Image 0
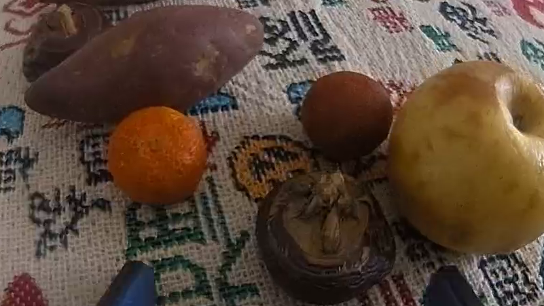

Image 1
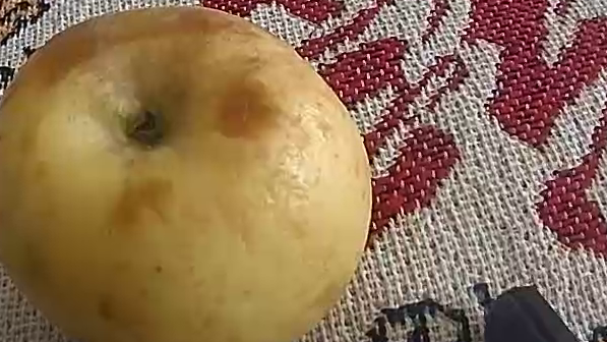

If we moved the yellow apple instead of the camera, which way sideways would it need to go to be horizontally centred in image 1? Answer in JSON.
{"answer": "right"}
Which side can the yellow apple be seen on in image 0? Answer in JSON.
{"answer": "right"}
